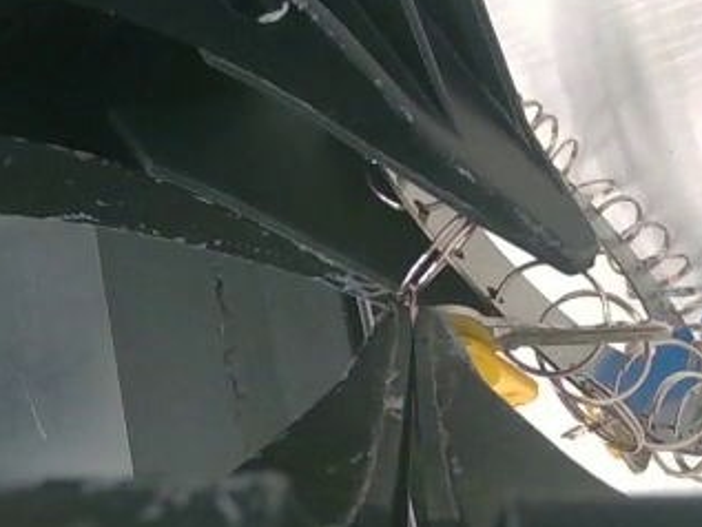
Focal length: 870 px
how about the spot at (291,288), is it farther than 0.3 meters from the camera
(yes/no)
yes
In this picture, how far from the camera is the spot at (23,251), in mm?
454
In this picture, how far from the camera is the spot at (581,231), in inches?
6.3
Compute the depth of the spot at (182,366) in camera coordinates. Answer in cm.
39.6
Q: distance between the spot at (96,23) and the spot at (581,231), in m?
0.094
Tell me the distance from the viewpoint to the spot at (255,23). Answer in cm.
12.6
